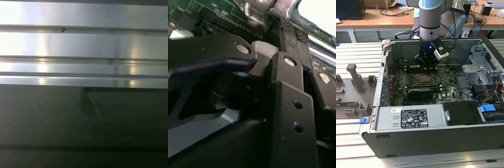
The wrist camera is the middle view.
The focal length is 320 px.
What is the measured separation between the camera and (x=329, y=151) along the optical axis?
9.4 cm

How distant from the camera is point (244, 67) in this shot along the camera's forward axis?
0.111m

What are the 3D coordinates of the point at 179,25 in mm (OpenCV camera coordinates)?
(-33, -26, 143)

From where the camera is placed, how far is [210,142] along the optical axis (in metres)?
0.079

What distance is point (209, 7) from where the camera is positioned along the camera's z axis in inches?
6.10

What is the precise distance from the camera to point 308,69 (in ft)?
0.424

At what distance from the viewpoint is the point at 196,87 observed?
109 mm

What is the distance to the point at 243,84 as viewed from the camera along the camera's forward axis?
114 mm

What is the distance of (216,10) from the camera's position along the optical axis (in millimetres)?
156

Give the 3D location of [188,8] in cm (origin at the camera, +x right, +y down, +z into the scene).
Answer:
(-3.2, -3.8, 15.5)

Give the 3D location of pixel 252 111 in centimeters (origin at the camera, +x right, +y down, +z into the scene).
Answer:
(0.0, 1.0, 11.2)

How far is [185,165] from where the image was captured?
0.070m
